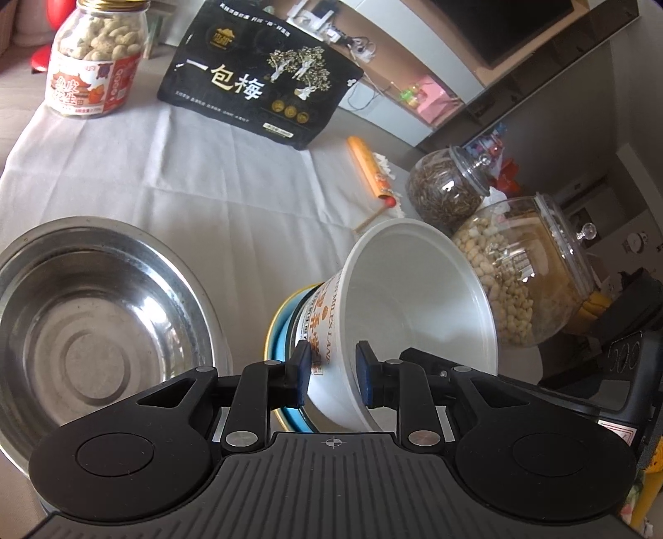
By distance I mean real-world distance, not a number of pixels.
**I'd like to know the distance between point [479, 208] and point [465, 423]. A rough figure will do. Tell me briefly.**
About 612 millimeters, straight-line.

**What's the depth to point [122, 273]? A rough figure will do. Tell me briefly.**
Close to 186 millimeters.

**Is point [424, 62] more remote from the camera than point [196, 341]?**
Yes

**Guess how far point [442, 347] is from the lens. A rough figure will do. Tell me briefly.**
Roughly 219 millimeters.

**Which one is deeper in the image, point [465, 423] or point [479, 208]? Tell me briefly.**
Point [479, 208], by depth.

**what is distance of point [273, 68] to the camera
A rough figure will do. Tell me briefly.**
Estimated at 333 millimeters.

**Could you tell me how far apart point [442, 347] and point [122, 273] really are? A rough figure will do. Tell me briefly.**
That's roughly 244 millimeters.

